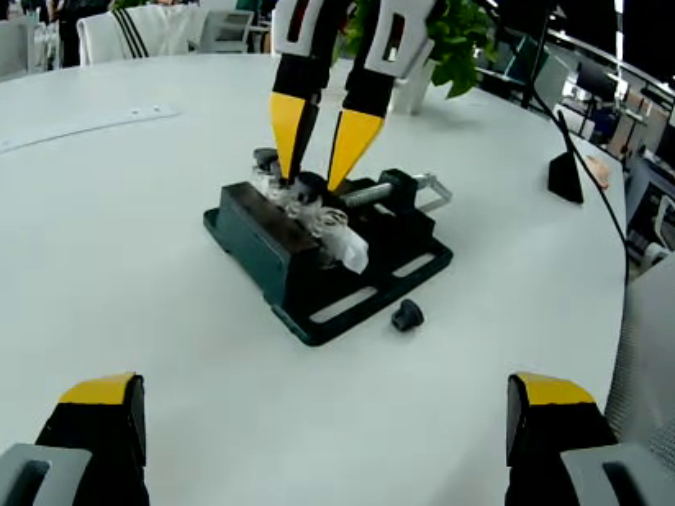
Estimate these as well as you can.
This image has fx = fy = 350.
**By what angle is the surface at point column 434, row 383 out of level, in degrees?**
0

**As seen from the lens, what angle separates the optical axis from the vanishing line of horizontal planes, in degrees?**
37

